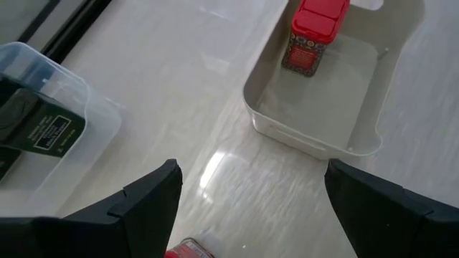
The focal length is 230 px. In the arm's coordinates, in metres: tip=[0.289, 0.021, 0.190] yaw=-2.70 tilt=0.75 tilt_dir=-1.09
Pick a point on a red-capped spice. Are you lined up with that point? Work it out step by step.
Red-capped spice: at (312, 32)
Going straight down, the gripper lands at: (246, 206)
Error right in the picture ~ 0.069 m
Error up in the picture ~ 0.160 m
Picture right, in the arm's axes = (cos(yaw), sin(yaw)) = (cos(-2.70), sin(-2.70)) = (-0.904, -0.427)
Picture up, in the arm's axes = (-sin(yaw), cos(yaw)) = (0.427, -0.904)
Move = error right * picture right + error up * picture up = 0.069 * (-0.904, -0.427) + 0.160 * (0.427, -0.904) = (0.006, -0.174) m
New position = tip + move = (0.289, 0.021) + (0.006, -0.174) = (0.295, -0.153) m
Distance to move = sqrt(0.006**2 + (-0.174)**2) = 0.174 m
Lined up (within 0.02 m)? 0.174 >= 0.02, so no
